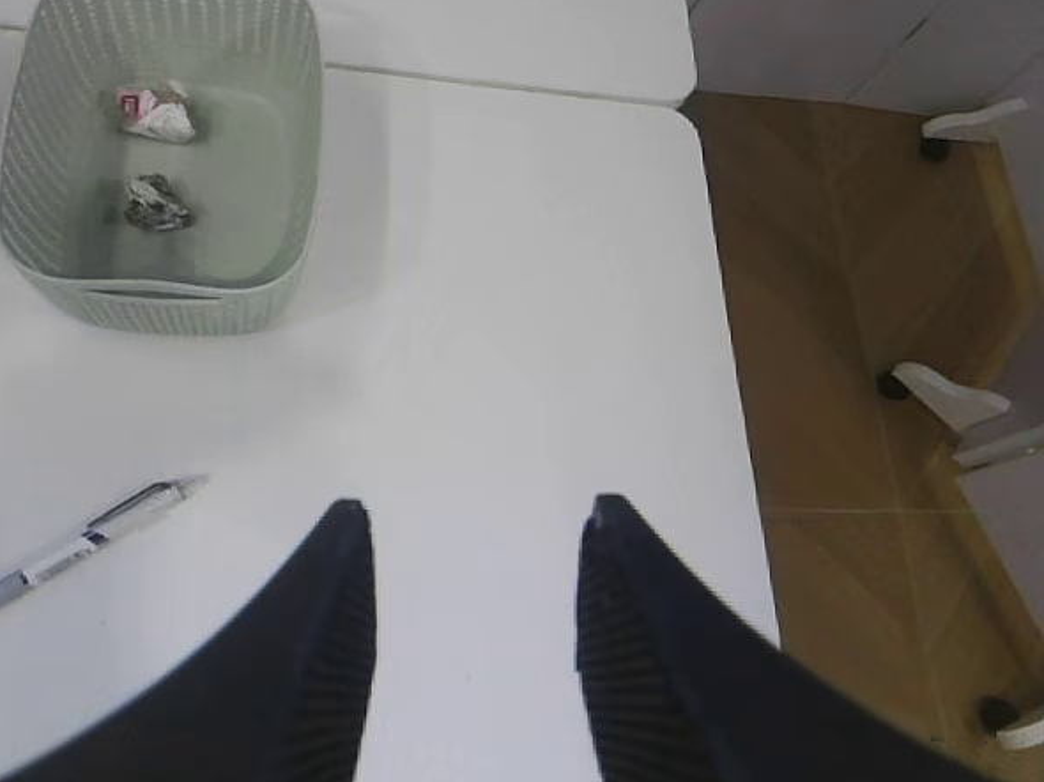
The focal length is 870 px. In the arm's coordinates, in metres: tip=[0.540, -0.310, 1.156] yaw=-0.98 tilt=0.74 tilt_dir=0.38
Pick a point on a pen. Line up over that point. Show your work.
Pen: at (133, 513)
Going straight down, the gripper lands at: (330, 586)
Offset right in the image ≈ -0.104 m
Offset up in the image ≈ 0.039 m
Image right, in the arm's axes = (cos(yaw), sin(yaw)) = (cos(-0.98), sin(-0.98)) = (0.557, -0.830)
Image up, in the arm's axes = (-sin(yaw), cos(yaw)) = (0.830, 0.557)
Move = offset right · image right + offset up · image up = -0.104 · (0.557, -0.830) + 0.039 · (0.830, 0.557) = (-0.026, 0.108) m
New position = tip + move = (0.540, -0.310) + (-0.026, 0.108) = (0.514, -0.202) m
Distance to move = √((-0.026)² + 0.108²) = 0.111 m
Lined up before the move (within 0.02 m)? 0.111 ≥ 0.02, so no
